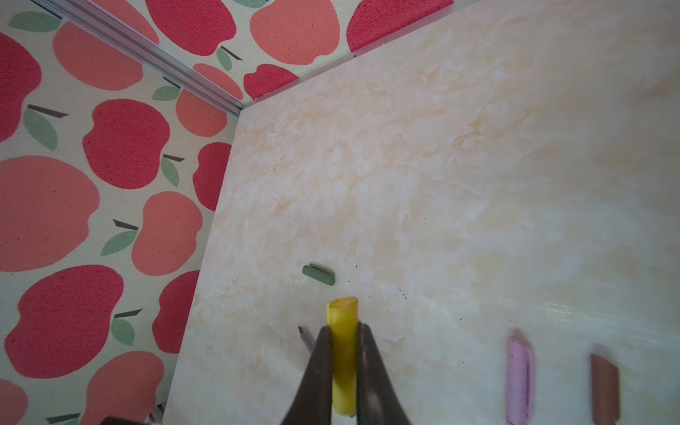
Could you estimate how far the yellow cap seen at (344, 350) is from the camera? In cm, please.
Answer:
about 8.6 cm
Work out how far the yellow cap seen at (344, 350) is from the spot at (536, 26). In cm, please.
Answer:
about 36.0 cm
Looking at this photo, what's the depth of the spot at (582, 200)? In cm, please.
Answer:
about 20.5 cm
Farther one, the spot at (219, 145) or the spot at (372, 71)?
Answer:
the spot at (219, 145)
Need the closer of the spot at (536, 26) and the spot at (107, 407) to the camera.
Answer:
the spot at (536, 26)
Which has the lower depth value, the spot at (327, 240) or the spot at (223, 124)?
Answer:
the spot at (327, 240)
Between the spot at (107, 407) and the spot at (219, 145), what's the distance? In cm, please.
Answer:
about 59.6 cm
